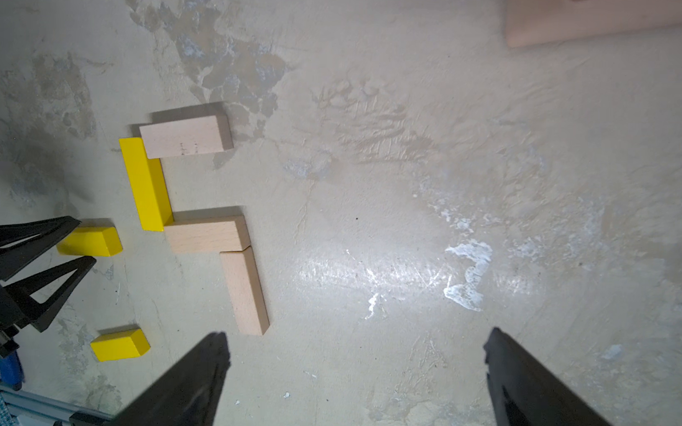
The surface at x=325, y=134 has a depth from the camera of 23.3 cm.
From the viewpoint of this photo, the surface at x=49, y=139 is 33.1 cm away.
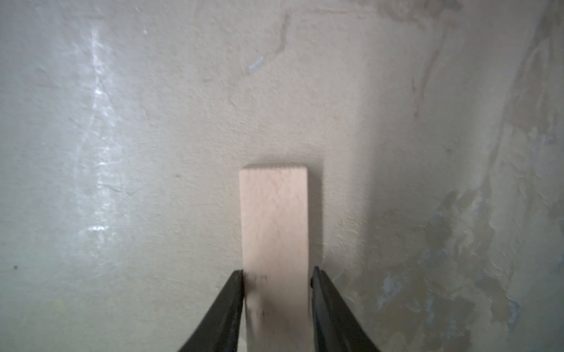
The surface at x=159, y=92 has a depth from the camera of 8.9 cm.
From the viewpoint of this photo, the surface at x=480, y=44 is 11.3 cm away.
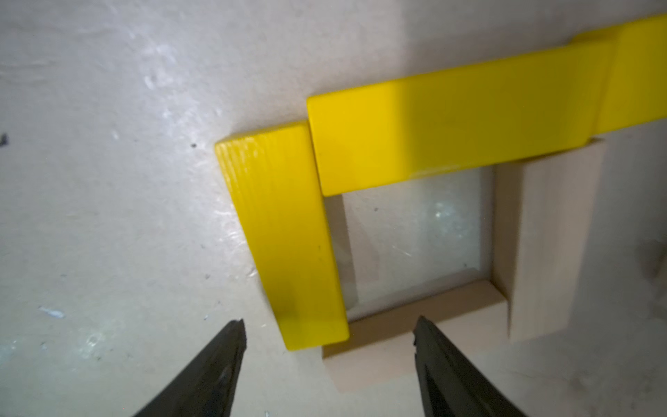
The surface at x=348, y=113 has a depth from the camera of 7.5 cm.
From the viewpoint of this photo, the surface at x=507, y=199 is 10.1 cm away.
